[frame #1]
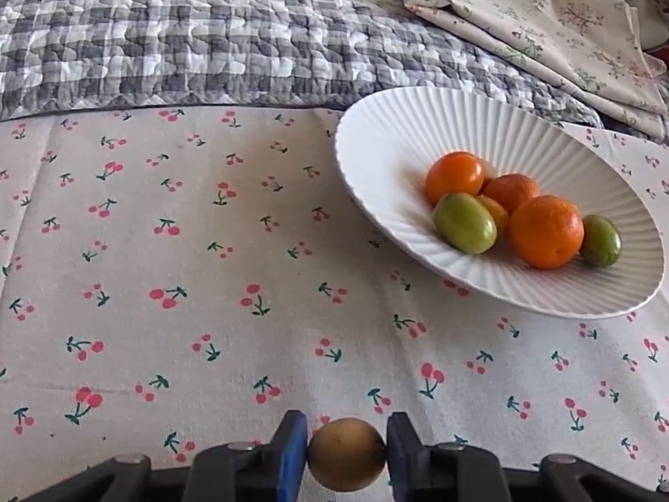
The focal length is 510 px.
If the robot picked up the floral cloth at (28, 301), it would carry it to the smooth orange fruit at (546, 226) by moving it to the right in the frame.
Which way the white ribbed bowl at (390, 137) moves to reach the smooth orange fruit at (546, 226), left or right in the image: right.
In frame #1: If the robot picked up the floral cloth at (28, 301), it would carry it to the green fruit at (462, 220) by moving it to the right in the frame.
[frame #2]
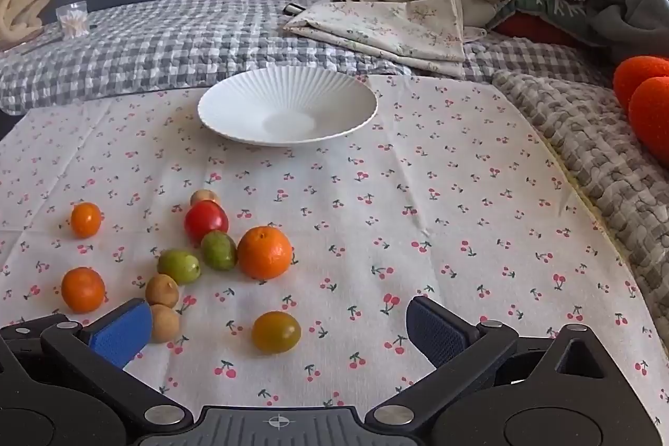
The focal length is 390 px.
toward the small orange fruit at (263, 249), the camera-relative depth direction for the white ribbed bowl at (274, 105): closer
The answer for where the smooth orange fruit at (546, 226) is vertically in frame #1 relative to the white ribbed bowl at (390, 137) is down.
